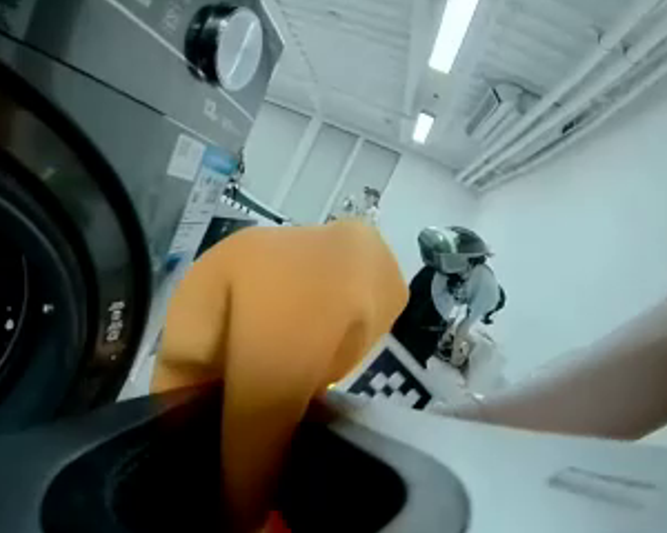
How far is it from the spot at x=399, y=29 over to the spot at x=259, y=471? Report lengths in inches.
Straight line: 131.2 inches.

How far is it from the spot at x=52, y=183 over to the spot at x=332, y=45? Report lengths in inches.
Straight line: 152.8 inches.

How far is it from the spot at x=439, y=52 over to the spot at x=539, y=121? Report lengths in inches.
Straight line: 46.0 inches.

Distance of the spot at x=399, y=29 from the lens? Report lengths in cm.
Somewhere near 258.4 centimetres.

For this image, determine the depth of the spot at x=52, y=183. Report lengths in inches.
Close to 5.6 inches.

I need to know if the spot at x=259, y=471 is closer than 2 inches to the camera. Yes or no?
No

